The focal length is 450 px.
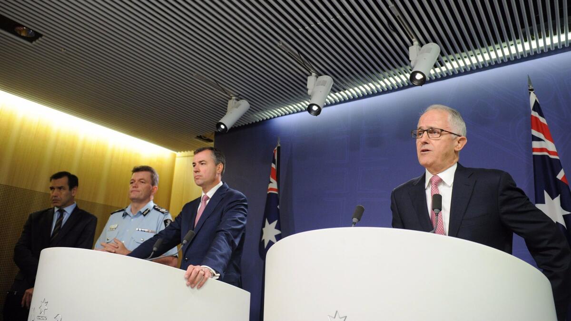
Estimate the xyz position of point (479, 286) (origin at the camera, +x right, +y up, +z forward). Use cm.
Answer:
(47, -31, 109)

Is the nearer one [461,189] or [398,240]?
[398,240]

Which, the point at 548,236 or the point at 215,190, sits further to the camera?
the point at 215,190

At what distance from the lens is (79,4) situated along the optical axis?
3604 mm

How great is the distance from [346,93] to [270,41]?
1237 mm

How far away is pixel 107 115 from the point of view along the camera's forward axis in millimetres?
5801

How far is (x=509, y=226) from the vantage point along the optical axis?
6.35 feet

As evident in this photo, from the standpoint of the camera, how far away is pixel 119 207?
21.4 ft

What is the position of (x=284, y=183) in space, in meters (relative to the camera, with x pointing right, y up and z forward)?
(-0.01, -0.27, 5.33)

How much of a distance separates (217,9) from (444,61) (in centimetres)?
211

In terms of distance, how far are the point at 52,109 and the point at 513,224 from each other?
227 inches

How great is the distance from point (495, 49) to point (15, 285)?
196 inches

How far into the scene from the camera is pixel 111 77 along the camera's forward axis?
4758 millimetres

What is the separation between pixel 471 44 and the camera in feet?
12.6

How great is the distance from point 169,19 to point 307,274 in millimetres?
3140

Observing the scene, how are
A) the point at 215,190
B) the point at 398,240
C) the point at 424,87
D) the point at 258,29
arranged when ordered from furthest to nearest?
the point at 424,87 > the point at 258,29 > the point at 215,190 > the point at 398,240

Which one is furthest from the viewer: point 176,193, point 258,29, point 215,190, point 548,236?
point 176,193

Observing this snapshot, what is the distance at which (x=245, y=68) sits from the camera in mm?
4477

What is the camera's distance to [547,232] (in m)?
1.85

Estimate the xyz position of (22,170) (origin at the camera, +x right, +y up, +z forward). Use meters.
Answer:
(-3.22, -0.12, 5.50)

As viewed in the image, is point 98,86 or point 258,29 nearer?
point 258,29

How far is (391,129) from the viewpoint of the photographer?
4.67m

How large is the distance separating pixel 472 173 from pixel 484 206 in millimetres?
177
